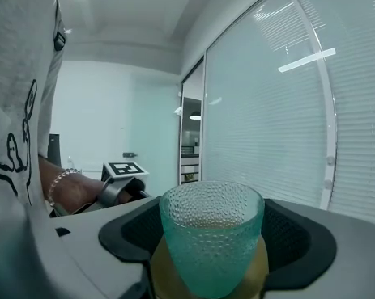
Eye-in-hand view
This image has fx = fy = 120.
> is the spot at (121,149) closer than 380 cm to the camera
Write 1 for yes and 0 for no.
1
> is the spot at (167,143) closer than 150 cm to the camera
Write 1 for yes and 0 for no.
0
> is the spot at (236,139) closer than 200 cm to the camera
Write 1 for yes and 0 for no.
1
> is the spot at (162,58) closer than 110 cm to the camera
Write 1 for yes and 0 for no.
0
> is the spot at (232,102) closer than 100 cm to the camera
Write 1 for yes and 0 for no.
1
> is the spot at (242,133) closer than 32 cm to the camera
Write 1 for yes and 0 for no.
0
